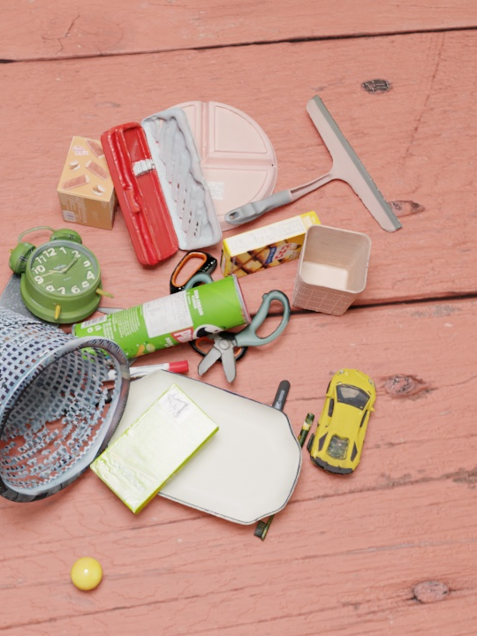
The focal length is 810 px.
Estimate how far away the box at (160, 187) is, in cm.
113.9
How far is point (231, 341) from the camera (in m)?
1.124
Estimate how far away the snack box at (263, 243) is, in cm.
116.5
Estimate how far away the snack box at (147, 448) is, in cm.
105.4
